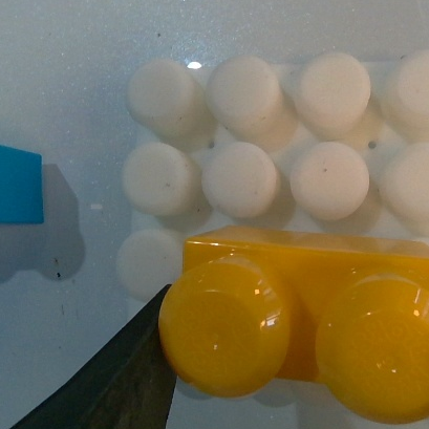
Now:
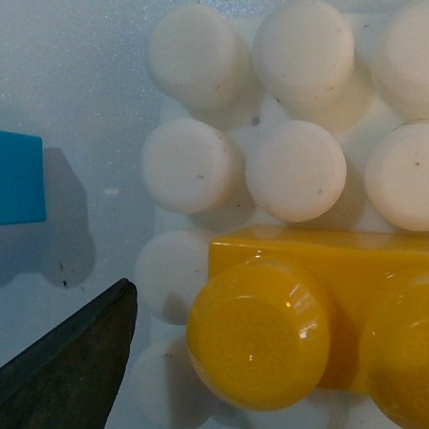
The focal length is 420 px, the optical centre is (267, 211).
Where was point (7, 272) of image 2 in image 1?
[9, 268]
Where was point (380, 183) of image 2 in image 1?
[298, 186]
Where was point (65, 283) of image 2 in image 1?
[59, 275]
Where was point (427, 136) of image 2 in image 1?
[331, 152]
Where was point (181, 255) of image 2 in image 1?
[154, 244]
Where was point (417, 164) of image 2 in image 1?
[325, 171]
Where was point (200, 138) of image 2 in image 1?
[168, 155]
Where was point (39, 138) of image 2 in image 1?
[39, 156]
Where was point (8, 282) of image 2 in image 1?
[10, 277]
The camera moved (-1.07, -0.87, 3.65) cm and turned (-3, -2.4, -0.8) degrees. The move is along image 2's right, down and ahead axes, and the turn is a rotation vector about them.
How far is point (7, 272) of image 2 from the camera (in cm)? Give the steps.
Same point in image 1: (9, 268)
Lens distortion: small
Without the rotation = (9, 268) rotated by (3, 2.4, 0.8) degrees = (33, 241)
Disparity in y = 241 - 272 = -31 px
Pixels from centre = 241 - 211 = 30 px
Depth = (focal length · move down - pixels from centre · move ahead) / disparity = (420 · (-0.87) - 30 · 3.65) / (-31) = (-365.4 - 109.5) / (-31) = -474.9 / (-31) = 15.3 cm
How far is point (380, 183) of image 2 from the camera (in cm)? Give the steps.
Same point in image 1: (298, 186)
Lens distortion: small
Without the rotation = (298, 186) rotated by (3, 2.4, 0.8) degrees = (316, 164)
Disparity in x = 316 - 380 = -64 px
Pixels from centre = 316 - 267 = 49 px
Depth = (focal length · move right - pixels from centre · move ahead) / disparity = (420 · (-1.07) - 49 · 3.65) / (-64) = (-449.4 - 178.85) / (-64) = -628.25 / (-64) = 9.8 cm
